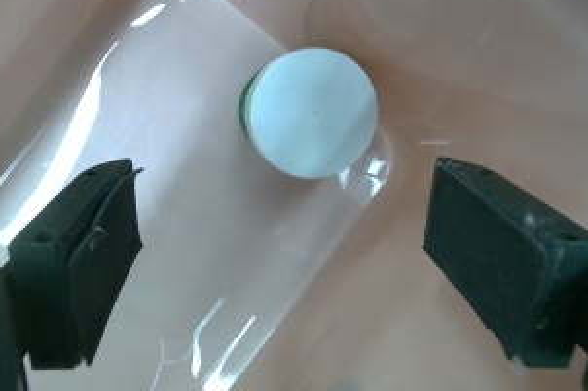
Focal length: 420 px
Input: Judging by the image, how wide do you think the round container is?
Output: Edge to edge, the round container spans 4 centimeters.
